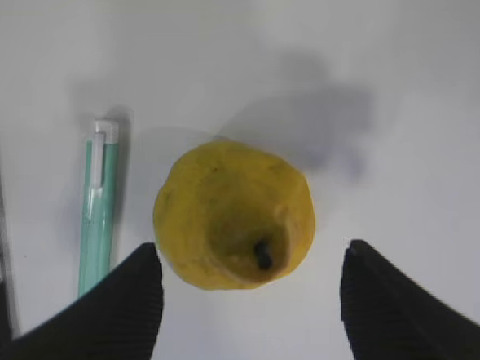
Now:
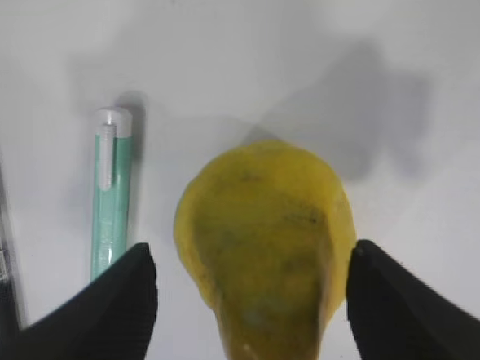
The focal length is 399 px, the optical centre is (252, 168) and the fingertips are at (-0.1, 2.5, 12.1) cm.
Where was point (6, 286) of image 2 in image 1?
out of view
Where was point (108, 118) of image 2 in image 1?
[98, 129]
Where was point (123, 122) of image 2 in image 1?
[111, 131]
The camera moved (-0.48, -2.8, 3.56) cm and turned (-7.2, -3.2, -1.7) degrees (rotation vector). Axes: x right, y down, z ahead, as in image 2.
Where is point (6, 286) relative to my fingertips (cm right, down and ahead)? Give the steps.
In image 1: out of view, so can't triangulate
Depth ≈ 20.9 cm
Right of the camera = (x - centre x) × depth / focal length = (6 - 252) × 20.9 / 399 = -12.9 cm
Down from the camera = (y - centre y) × depth / focal length = (286 - 168) × 20.9 / 399 = 6.2 cm
From the fingertips = (right, down, depth) - fingertips = (-12.9, 6.2, 20.9) - (-0.1, 2.5, 12.1) = (-12.8, 3.7, 8.8) cm
Between the fingers? no
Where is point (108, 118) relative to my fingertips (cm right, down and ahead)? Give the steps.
In image 1: (98, 129)
Lens distortion: small
Corrected for the turn = (98, 129) rotated by (7.2, 3.2, 1.7) degrees = (122, 74)
Shift in y = 74 - 118 = -44 px
Pixels from centre = 74 - 168 = -94 px
Depth = (focal length × move down - pixels from centre × move ahead) / shift = (399 × (-2.8) - (-94) × 3.56) / (-44) = (-1117.2 - (-334.64)) / (-44) = -782.56 / (-44) = 17.8 cm
Right of the camera = (x - centre x) × depth / focal length = (108 - 252) × 17.8 / 399 = -6.4 cm
Down from the camera = (y - centre y) × depth / focal length = (118 - 168) × 17.8 / 399 = -2.2 cm
From the fingertips = (right, down, depth) - fingertips = (-6.4, -2.2, 17.8) - (-0.1, 2.5, 12.1) = (-6.3, -4.7, 5.7) cm
Between the fingers? no
